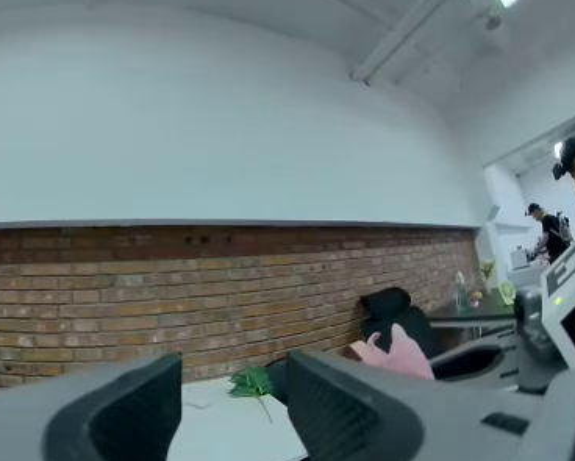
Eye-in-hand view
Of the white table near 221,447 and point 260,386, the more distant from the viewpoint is point 260,386.
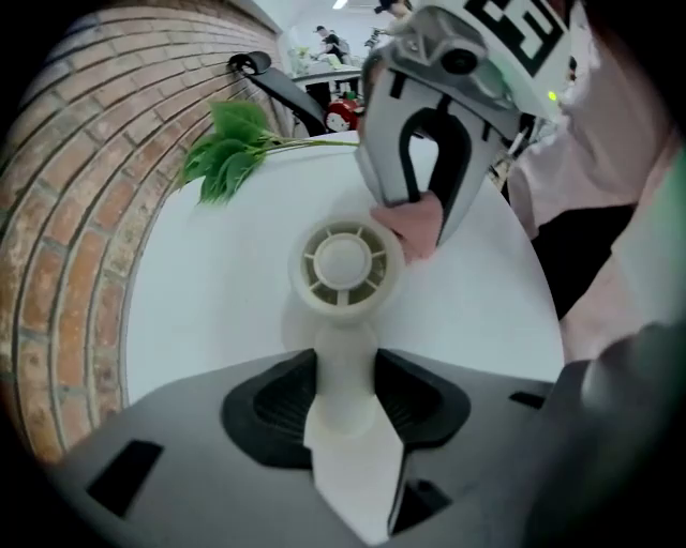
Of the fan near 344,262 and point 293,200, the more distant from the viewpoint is point 293,200.
